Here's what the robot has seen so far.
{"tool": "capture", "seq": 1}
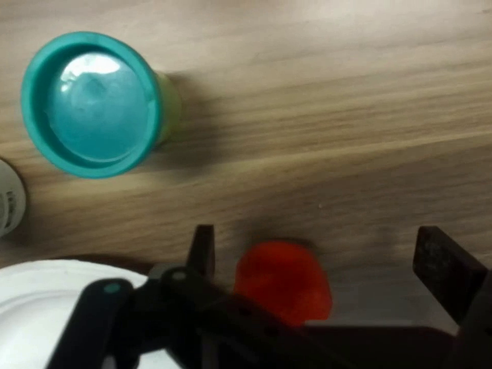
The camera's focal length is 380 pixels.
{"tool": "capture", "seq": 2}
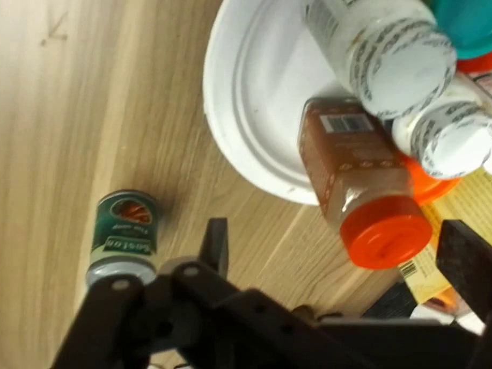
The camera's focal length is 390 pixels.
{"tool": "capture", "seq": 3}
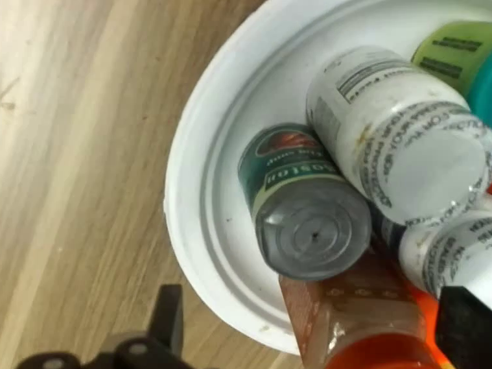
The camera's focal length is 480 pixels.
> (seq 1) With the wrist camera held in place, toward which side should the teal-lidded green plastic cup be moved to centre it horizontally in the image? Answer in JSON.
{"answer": "right"}
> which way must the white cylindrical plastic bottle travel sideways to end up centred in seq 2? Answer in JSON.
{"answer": "left"}
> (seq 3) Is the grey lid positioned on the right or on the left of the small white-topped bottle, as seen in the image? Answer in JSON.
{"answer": "left"}
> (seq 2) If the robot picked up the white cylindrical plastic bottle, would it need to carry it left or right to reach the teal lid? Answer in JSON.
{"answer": "right"}
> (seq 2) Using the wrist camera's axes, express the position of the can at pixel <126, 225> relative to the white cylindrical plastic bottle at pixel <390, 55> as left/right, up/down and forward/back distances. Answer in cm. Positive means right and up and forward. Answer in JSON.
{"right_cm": -14.1, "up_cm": -8.0, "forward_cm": 10.9}
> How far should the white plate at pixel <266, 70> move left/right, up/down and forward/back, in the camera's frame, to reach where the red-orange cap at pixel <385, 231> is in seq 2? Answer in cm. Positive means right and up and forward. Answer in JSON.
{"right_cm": 5.7, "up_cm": -9.0, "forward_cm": -4.6}
